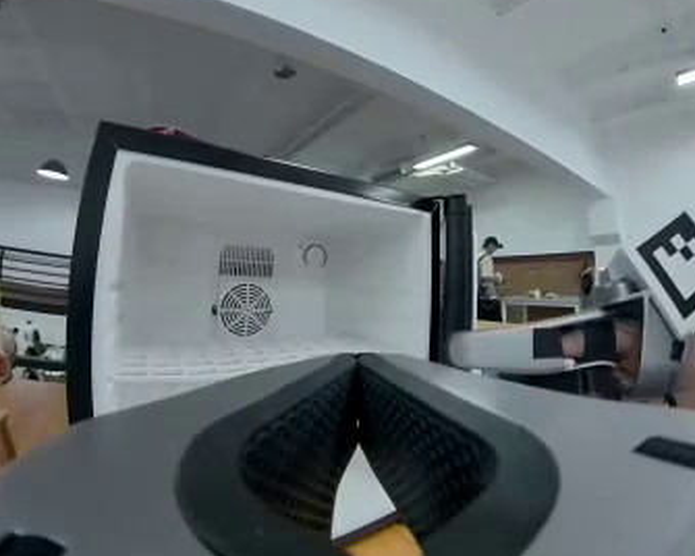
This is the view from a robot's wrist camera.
Q: Which of point (104, 158) or point (594, 162) is the shorter distance from the camera? Tell me briefly.
A: Out of point (104, 158) and point (594, 162), closest to the camera is point (104, 158).
Q: nearer the camera? point (536, 94) or point (571, 169)
Tell me briefly.
A: Of point (571, 169) and point (536, 94), the one nearer the lens is point (536, 94).
Q: What's the z-distance of point (604, 106) from the camera? Tell me briefly.
A: Point (604, 106) is at a depth of 3.01m.
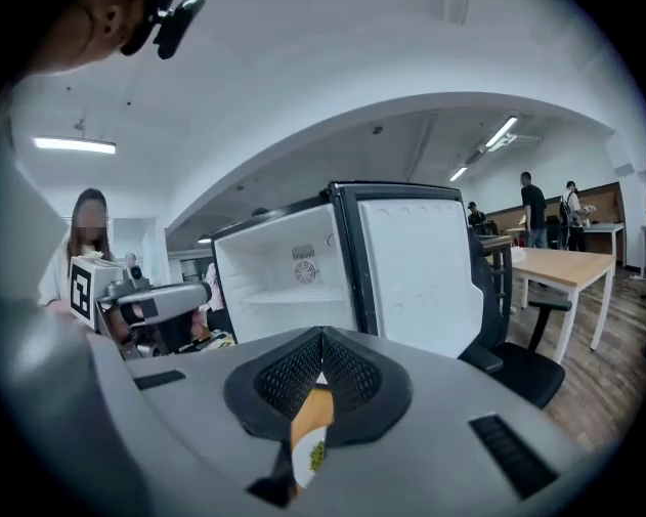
Q: Which of point (387, 231) or point (260, 355) is the shorter distance from the camera? Tell me briefly.
A: Out of point (387, 231) and point (260, 355), closest to the camera is point (260, 355).
Q: nearer the camera? point (287, 217) or point (378, 221)
Tell me briefly.
A: Of point (378, 221) and point (287, 217), the one nearer the lens is point (378, 221).
Q: What's the z-distance of point (425, 344) from the camera? Tell me briefly.
A: Point (425, 344) is at a depth of 0.27m.
